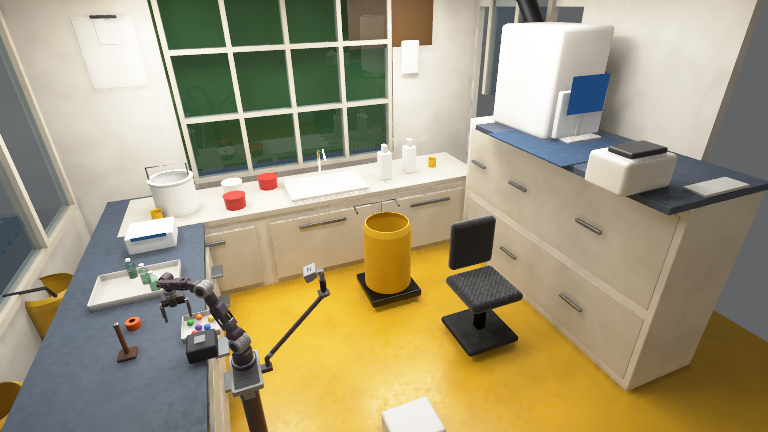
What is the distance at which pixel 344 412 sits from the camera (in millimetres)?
3029

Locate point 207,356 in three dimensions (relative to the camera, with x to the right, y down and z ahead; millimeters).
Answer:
(-1001, 797, 2341)

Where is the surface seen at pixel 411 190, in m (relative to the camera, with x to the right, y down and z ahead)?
(0.305, -0.283, 4.588)

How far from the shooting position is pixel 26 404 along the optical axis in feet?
6.939

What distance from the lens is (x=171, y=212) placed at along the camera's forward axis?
3.884 m

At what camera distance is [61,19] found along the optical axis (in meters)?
3.799

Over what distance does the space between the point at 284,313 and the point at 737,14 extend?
13.786 feet

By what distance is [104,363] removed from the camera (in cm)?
235.0

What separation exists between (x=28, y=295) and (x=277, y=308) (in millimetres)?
1931

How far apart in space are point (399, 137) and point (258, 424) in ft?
13.573

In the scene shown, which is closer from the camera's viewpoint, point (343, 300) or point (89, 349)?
point (89, 349)

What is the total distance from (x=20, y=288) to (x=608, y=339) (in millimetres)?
4391

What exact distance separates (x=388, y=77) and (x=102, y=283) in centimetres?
372.1

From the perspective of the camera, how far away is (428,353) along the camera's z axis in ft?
11.556

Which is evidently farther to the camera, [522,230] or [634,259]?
[522,230]

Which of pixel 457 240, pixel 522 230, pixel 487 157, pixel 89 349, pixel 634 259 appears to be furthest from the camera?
pixel 487 157

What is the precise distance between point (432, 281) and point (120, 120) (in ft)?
12.090

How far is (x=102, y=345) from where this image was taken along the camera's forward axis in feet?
8.122

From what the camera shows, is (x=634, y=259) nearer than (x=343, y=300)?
Yes

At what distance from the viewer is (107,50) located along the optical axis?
4.011 metres

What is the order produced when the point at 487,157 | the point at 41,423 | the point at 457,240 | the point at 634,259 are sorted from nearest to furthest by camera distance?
the point at 41,423, the point at 634,259, the point at 457,240, the point at 487,157

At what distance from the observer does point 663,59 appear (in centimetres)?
320.9

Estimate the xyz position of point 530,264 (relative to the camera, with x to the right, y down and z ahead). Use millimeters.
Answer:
(1392, 461, 3923)
